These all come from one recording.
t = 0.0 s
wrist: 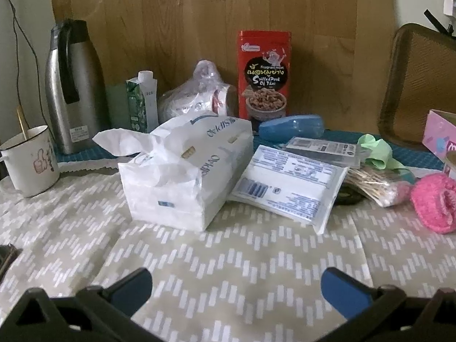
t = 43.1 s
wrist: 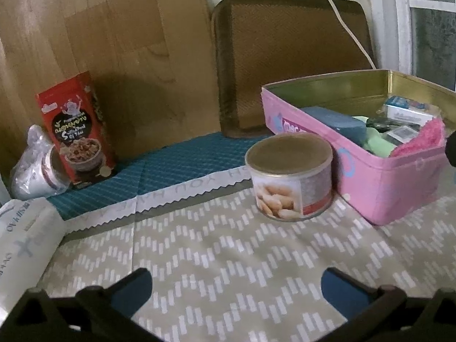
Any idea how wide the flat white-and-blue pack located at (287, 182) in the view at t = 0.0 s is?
0.092 metres

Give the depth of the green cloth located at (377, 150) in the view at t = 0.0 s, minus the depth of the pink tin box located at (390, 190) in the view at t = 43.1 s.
0.111 metres

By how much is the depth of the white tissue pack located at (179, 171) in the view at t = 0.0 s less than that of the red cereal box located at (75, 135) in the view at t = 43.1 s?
0.151 metres

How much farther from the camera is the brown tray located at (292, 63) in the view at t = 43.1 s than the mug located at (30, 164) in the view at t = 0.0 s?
0.191 metres

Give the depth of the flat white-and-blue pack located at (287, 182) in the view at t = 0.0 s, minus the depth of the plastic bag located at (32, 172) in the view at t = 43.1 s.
-0.127 metres

